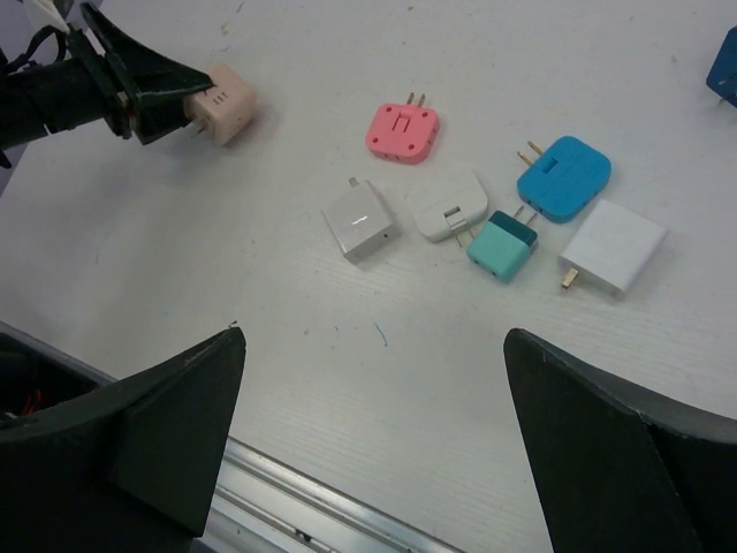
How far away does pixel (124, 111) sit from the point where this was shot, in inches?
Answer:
17.0
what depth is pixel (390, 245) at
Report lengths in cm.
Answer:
42.3
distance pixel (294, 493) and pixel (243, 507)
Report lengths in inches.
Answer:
2.0
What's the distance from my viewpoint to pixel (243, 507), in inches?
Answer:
15.6
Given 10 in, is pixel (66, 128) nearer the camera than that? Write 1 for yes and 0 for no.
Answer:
0
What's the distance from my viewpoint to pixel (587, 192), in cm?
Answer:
35.8
